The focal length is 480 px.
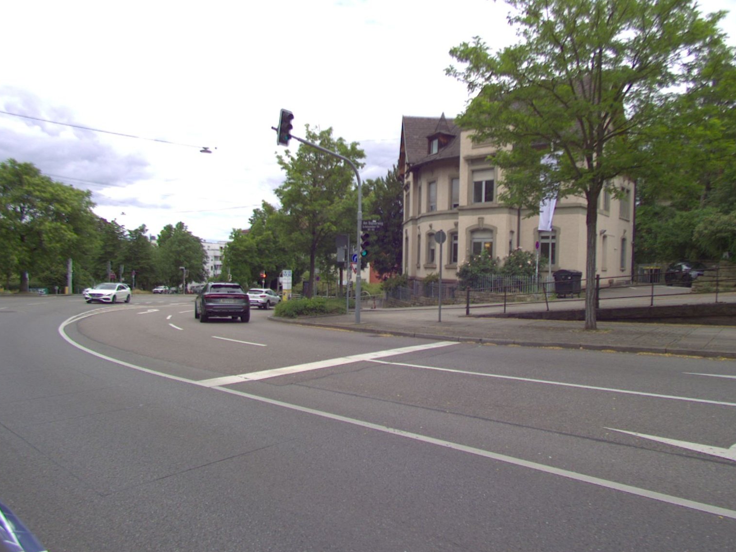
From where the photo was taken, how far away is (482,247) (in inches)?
1140

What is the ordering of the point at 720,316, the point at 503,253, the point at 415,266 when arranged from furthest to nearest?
the point at 415,266, the point at 503,253, the point at 720,316

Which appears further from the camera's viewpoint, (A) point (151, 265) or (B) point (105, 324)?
(A) point (151, 265)

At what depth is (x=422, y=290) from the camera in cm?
3212

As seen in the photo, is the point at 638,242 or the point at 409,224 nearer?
the point at 409,224

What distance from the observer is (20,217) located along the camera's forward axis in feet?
143

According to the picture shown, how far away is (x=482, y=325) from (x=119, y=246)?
67.6m

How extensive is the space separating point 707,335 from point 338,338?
883 centimetres

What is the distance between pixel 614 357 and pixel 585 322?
17.3ft

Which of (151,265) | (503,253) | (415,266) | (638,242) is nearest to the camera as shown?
(503,253)

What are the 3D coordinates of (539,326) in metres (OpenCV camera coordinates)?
(4.72, 1.36, 13.14)

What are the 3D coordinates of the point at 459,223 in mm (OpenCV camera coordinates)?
(6085, -3391, 31654)

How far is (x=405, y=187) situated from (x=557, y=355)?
31.9 meters

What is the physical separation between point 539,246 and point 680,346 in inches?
596

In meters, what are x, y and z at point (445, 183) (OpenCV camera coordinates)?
(5.24, -6.08, 32.31)

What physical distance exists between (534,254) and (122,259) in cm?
5743

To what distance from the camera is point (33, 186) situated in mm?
44419

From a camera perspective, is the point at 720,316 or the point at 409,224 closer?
the point at 720,316

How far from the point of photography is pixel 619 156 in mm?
10842

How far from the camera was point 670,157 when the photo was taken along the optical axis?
427 inches

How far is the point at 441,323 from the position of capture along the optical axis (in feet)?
50.6

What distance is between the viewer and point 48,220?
44.5 m

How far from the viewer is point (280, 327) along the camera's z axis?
18.4 meters
